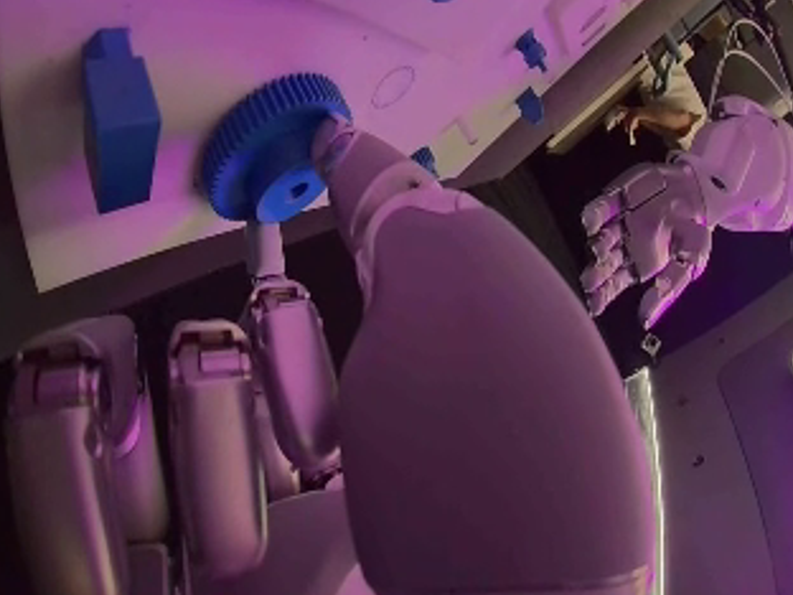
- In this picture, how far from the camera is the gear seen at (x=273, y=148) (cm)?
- About 11.1 centimeters from the camera.
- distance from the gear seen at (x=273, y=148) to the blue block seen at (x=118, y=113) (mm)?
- About 65 millimeters apart.
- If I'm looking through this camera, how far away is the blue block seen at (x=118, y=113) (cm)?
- Close to 4.9 centimeters.
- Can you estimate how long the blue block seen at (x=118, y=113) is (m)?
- It's 0.032 meters long.
